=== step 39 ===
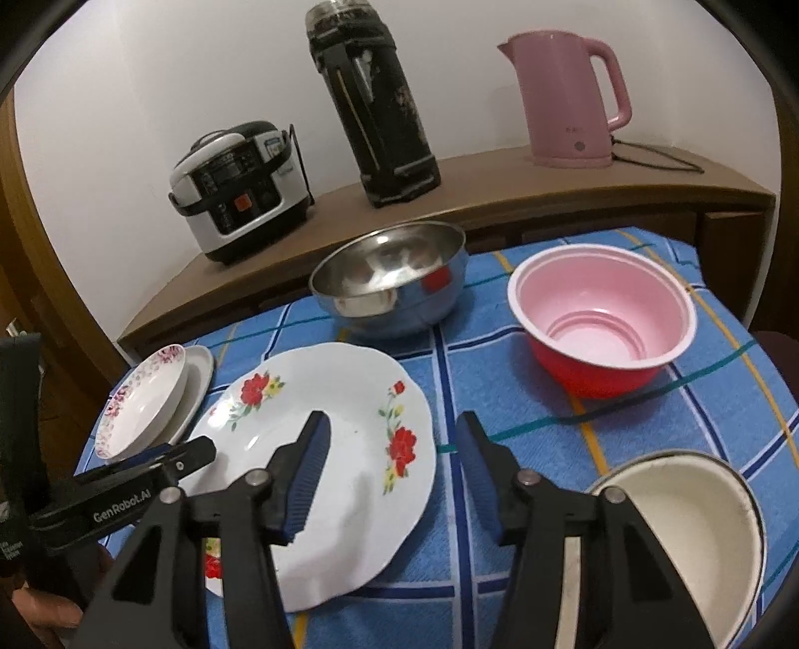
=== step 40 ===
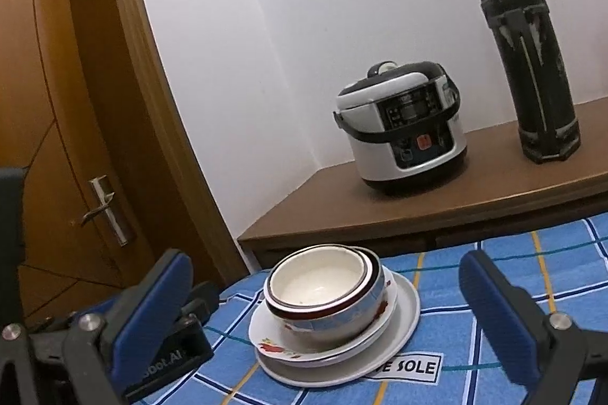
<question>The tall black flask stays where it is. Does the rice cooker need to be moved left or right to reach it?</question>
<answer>Right.</answer>
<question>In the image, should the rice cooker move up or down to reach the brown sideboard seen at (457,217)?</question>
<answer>Down.</answer>
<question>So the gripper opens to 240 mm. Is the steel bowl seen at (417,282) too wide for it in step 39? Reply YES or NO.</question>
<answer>NO.</answer>
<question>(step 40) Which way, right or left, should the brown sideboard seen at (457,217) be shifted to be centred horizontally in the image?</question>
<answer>Left.</answer>
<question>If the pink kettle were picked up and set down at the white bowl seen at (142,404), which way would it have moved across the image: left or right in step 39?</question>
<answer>Left.</answer>
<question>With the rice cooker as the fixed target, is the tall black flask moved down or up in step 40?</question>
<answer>Down.</answer>
